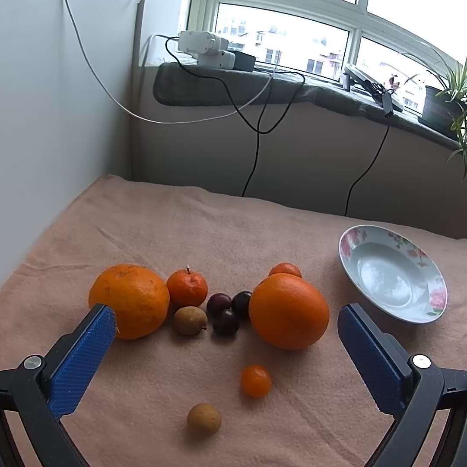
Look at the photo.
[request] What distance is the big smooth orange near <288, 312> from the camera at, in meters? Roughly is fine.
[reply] It's roughly 0.20 m from the lens.
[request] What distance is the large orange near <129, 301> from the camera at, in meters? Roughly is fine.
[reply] It's roughly 0.19 m from the lens.
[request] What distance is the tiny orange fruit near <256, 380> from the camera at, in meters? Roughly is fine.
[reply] It's roughly 0.18 m from the lens.
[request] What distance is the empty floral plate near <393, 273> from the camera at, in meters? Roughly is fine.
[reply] It's roughly 0.32 m from the lens.
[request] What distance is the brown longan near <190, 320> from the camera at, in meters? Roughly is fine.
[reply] It's roughly 0.22 m from the lens.
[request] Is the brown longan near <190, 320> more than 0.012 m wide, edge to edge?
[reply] Yep
